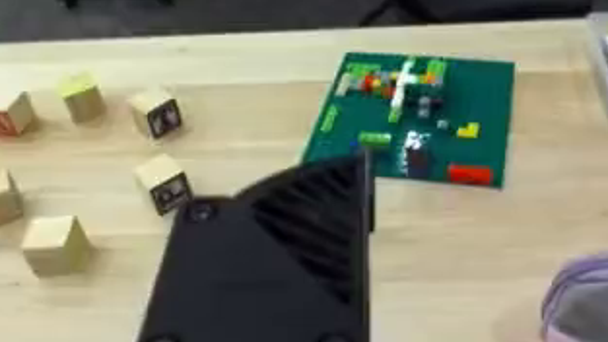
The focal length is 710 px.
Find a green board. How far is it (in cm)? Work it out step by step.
Location: (412, 117)
Edges: (321, 108), (509, 125)
Size in pixels = √((509 − 321)² + (125 − 108)²) = 189 px
Actual size ≈ 16.2 cm
Depth = focal length × actual size ÷ size in pixels = 710 × 16.2 ÷ 189 = 60.9 cm
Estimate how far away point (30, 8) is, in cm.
282.7
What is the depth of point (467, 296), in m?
0.461
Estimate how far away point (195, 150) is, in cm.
59.5
